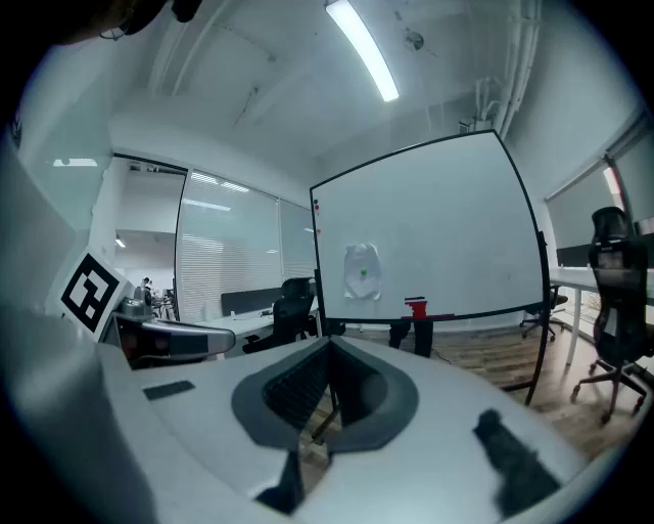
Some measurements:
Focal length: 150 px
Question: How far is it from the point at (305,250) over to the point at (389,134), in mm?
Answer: 2758 mm

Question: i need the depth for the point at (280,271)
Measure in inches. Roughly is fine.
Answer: 86 in

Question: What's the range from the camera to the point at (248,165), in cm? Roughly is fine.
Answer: 192 cm

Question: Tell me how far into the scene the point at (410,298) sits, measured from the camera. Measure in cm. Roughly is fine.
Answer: 69 cm

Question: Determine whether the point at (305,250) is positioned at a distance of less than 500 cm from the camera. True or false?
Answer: true

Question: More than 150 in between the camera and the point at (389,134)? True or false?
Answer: false

